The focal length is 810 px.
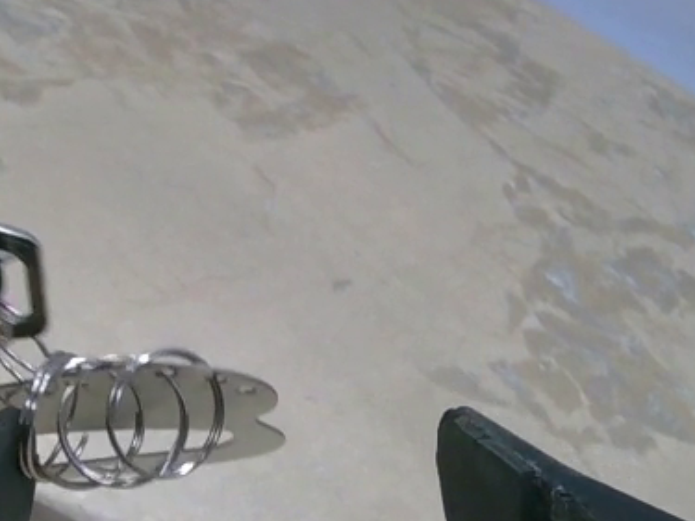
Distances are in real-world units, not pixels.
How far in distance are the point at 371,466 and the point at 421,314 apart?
0.082 meters

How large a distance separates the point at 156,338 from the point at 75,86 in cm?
16.0

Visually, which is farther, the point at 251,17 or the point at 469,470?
the point at 251,17

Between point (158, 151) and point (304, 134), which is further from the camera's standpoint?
point (304, 134)

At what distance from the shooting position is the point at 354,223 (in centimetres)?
37.1

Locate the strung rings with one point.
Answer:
(121, 421)

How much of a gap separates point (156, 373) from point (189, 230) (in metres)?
0.200

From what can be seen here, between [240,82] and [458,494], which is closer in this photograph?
[458,494]

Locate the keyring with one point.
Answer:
[245, 390]

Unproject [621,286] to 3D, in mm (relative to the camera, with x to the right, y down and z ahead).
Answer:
(126, 13, 394)

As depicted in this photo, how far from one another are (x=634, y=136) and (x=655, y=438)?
22.4 cm

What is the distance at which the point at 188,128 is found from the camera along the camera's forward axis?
387 mm

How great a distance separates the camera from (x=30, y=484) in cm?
13.5

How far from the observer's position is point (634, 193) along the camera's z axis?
0.454 meters

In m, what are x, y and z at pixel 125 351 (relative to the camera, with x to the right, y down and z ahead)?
(-0.081, 0.033, 0.284)

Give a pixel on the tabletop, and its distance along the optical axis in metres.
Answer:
(593, 254), 0.404 metres

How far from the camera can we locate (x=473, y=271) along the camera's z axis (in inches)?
14.63

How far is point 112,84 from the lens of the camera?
39.5cm

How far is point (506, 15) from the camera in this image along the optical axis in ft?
1.865

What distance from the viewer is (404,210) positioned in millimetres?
389
